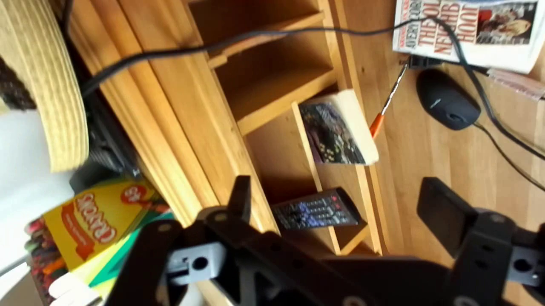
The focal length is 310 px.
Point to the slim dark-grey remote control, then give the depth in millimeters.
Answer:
(317, 211), 420 millimeters

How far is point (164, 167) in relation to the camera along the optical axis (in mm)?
261

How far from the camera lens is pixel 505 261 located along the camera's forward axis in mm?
86

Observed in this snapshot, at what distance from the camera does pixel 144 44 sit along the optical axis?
233 millimetres

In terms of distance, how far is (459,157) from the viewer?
524 mm

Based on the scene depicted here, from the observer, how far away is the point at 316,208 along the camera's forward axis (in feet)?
1.38

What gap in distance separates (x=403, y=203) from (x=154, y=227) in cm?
66.9

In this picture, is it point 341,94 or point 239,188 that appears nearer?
point 239,188

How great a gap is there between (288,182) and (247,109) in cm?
17.0

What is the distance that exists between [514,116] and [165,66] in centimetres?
45.3

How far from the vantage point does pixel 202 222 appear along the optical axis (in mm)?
116

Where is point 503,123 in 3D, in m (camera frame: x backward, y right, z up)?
(-0.444, 0.324, 0.045)

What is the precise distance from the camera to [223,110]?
256 mm

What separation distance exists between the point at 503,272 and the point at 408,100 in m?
0.50

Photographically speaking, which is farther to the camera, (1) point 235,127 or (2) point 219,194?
(2) point 219,194

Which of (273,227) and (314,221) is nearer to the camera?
(273,227)

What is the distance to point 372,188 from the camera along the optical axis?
2.297ft

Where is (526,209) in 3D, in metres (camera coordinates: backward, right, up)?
(-0.484, 0.389, -0.086)
